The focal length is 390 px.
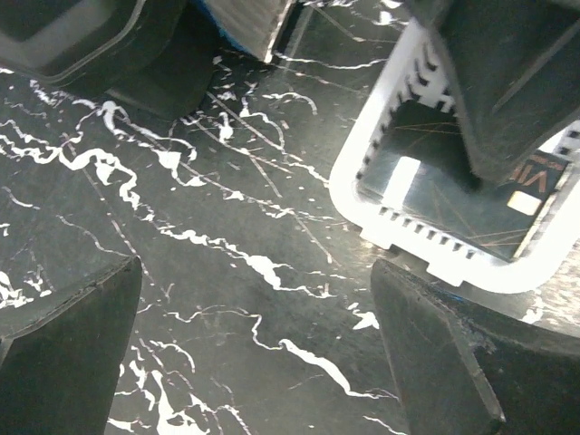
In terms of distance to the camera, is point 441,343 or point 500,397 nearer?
point 500,397

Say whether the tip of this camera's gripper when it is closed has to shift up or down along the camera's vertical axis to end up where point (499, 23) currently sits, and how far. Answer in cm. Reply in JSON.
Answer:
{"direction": "up", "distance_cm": 8.4}

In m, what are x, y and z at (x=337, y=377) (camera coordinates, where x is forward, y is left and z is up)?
(0.233, -0.028, -0.095)

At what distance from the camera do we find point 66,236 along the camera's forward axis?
1.009 feet

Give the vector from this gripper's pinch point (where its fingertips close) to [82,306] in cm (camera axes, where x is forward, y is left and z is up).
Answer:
(-5.1, 4.0, -0.4)

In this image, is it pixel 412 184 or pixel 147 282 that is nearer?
pixel 412 184

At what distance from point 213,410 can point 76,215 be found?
0.187 m

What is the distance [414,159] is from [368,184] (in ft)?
0.089

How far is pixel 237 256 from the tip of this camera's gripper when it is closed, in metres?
0.114

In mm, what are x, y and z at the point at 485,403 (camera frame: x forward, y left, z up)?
(77, -37, -36)

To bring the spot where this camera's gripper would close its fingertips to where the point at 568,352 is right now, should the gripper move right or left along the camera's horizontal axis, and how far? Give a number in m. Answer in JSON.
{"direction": "right", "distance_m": 0.058}

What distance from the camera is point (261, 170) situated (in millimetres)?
263

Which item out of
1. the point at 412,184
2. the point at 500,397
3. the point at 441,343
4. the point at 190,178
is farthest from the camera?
the point at 190,178

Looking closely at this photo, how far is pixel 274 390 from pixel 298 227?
103 millimetres

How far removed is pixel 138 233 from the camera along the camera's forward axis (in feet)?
0.942

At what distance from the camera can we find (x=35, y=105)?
0.336m

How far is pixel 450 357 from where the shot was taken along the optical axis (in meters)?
0.091

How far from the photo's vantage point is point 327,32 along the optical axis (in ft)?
0.857

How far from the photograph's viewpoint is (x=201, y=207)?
0.274 metres

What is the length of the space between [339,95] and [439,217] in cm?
10.1

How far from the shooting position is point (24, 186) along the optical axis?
1.078ft

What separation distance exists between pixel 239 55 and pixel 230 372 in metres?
0.219

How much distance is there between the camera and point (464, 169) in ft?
0.677

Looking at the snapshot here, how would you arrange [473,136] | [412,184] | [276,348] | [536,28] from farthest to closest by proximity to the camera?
[276,348], [412,184], [473,136], [536,28]

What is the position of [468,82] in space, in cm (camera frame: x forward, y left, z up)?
(15.1, -6.6, 5.0)

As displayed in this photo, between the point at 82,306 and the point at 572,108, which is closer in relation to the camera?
the point at 82,306

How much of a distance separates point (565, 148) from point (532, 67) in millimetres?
93
